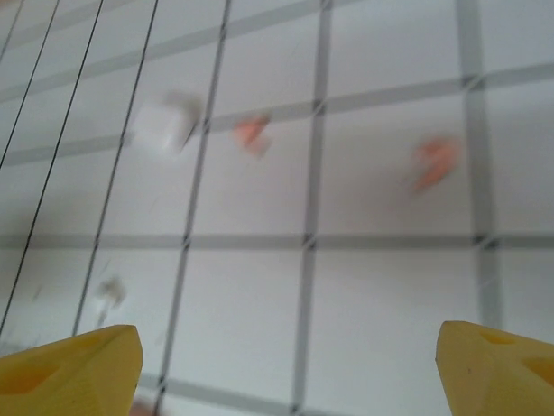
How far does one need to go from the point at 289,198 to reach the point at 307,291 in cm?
6.5

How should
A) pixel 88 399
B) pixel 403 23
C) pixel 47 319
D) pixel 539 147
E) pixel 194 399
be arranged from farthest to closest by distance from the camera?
1. pixel 47 319
2. pixel 403 23
3. pixel 194 399
4. pixel 539 147
5. pixel 88 399

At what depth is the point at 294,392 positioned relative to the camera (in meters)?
0.204

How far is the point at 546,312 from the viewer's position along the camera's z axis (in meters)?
0.167

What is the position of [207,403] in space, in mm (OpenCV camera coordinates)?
(-44, 124, 224)

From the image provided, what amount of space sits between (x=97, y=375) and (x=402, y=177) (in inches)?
7.54

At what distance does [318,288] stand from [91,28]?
0.432 metres

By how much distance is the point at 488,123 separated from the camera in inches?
8.12

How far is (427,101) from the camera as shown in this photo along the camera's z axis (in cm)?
22.6

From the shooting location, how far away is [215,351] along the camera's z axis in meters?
0.234

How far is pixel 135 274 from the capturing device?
284 mm

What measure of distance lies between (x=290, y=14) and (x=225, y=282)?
0.747 feet

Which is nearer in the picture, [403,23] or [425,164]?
[425,164]

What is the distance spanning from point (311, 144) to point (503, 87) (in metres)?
0.121

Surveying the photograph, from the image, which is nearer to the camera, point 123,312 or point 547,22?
point 547,22

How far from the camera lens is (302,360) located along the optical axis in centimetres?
20.8

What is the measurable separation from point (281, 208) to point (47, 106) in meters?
0.350

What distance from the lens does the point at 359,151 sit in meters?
0.235

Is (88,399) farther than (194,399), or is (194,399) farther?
(194,399)

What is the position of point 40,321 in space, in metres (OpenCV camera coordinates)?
(-0.210, 0.101, 0.313)

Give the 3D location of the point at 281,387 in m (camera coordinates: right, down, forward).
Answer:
(0.003, 0.106, 0.208)

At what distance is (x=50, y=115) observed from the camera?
415 mm

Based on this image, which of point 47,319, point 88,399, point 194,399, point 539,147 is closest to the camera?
point 88,399
